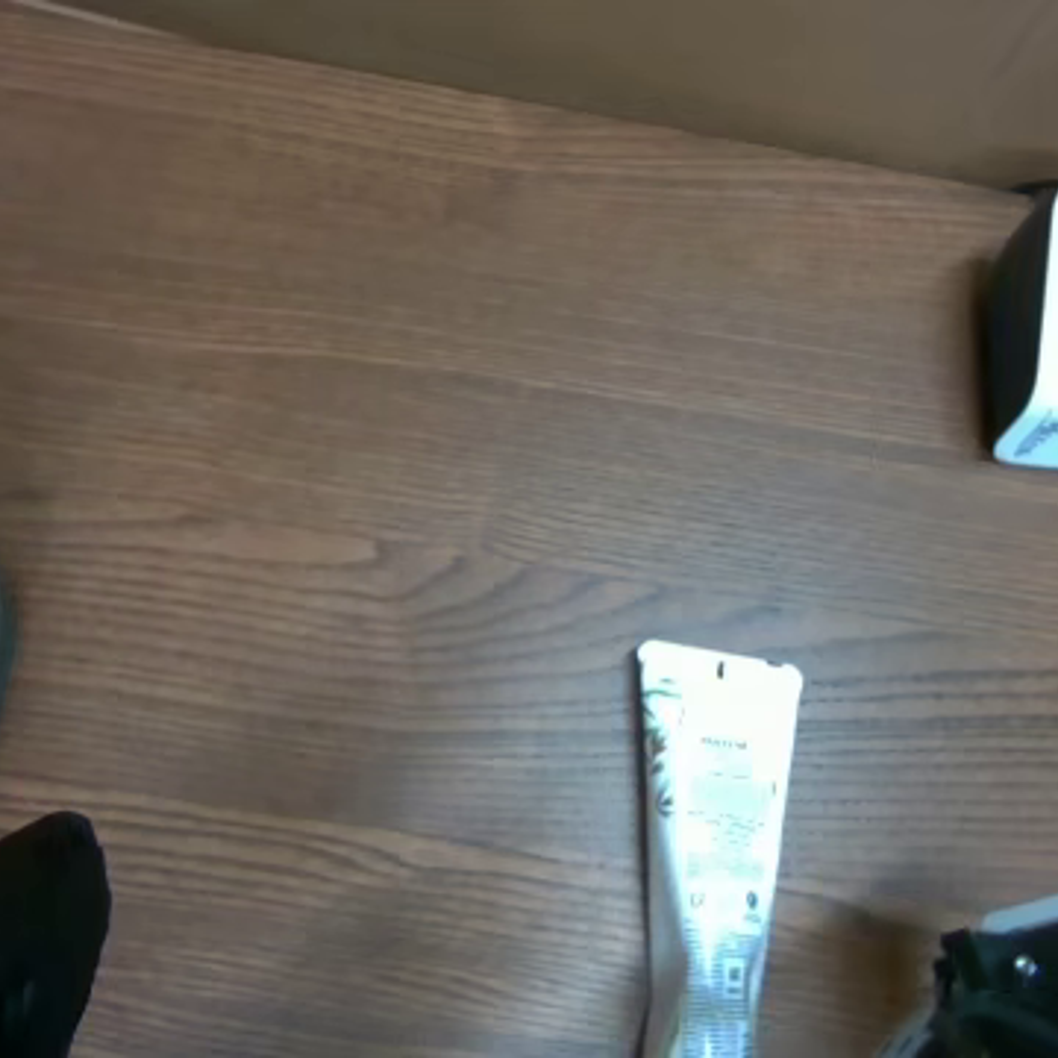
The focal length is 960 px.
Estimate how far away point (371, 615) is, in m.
0.425
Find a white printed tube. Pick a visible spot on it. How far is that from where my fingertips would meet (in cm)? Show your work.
Where the fingertips would meet: at (583, 870), depth ≈ 9.5 cm
White printed tube: at (715, 695), depth ≈ 41.9 cm
Forward = object depth - fingertip depth = 41.9 - 9.5 = 32.4 cm
Right of the fingertips ≈ 5.5 cm
Down from the fingertips ≈ 3.8 cm
Distance = √(forward² + right² + down²) = √(32.4² + 5.5² + 3.8²) = 33.1 cm
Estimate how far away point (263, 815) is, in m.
0.396
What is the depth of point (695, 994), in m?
0.357
